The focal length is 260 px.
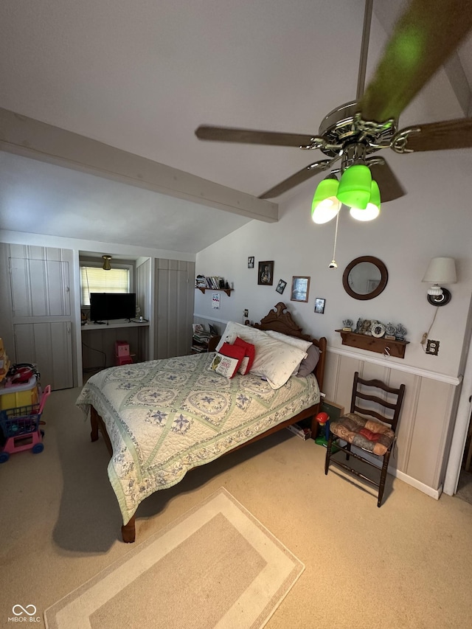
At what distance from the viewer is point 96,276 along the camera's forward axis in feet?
14.0

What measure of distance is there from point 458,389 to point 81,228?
4.14m

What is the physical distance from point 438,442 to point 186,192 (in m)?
2.98

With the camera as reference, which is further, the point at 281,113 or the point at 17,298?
the point at 17,298

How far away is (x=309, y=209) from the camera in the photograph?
9.36ft

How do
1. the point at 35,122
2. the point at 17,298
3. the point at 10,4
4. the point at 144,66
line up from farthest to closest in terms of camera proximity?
the point at 17,298
the point at 35,122
the point at 144,66
the point at 10,4

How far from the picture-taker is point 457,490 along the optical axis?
2.15 meters

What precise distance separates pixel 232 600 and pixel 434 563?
1237mm

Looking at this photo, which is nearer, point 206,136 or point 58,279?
point 206,136

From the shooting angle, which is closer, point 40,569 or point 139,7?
point 139,7

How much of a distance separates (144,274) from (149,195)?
1.90 metres

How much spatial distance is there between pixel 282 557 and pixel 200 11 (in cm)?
281

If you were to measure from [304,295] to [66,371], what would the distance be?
134 inches

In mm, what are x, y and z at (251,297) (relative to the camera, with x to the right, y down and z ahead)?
(219, -234, 3561)

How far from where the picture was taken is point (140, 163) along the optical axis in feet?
6.84

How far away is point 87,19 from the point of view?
3.63 ft

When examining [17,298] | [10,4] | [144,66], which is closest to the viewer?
[10,4]

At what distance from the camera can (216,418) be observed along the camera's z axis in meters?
1.92

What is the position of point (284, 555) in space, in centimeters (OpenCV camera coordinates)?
(29, 144, 154)

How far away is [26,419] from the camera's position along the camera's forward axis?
2.32m

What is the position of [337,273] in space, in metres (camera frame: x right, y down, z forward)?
(1.03, -0.41, 2.63)

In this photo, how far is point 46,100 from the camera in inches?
58.4

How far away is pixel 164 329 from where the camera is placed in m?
4.46
